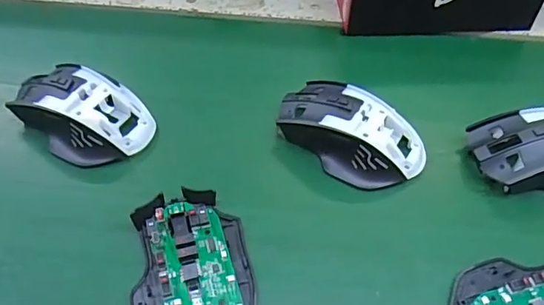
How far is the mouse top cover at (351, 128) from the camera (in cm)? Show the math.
Opposite edges: (301, 89), (410, 179)
Physical span ≈ 10.8 cm
Span in the image = √((410 − 301)² + (179 − 89)²) = 141 px
Focal length ≈ 490 px
Distance from the camera = focal length × physical span ÷ span in the image = 490 × 10.8 ÷ 141 = 37.5 cm
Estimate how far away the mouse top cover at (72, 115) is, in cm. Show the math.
Opposite edges: (36, 75), (121, 159)
Physical span ≈ 9.2 cm
Span in the image = √((121 − 36)² + (159 − 75)²) = 120 px
Distance from the camera = focal length × physical span ÷ span in the image = 490 × 9.2 ÷ 120 = 37.6 cm
